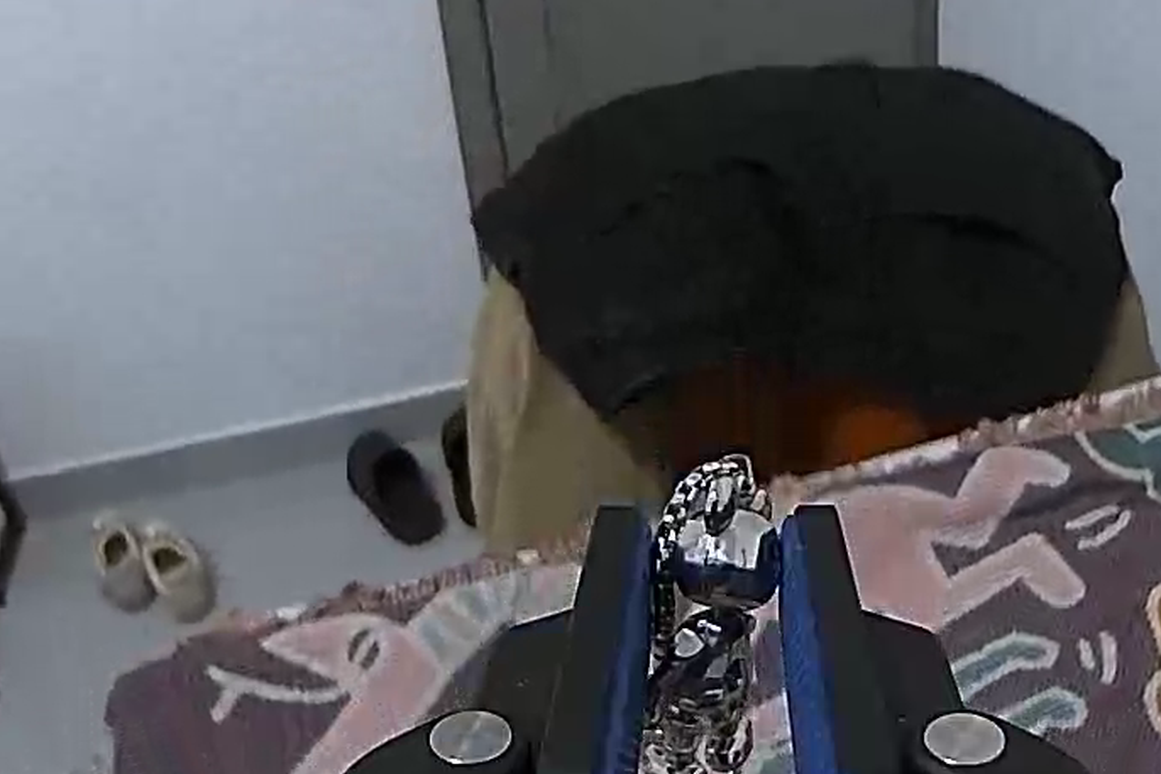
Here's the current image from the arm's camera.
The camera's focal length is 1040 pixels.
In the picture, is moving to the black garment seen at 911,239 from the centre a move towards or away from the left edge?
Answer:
away from
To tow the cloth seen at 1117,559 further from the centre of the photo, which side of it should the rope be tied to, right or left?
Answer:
right
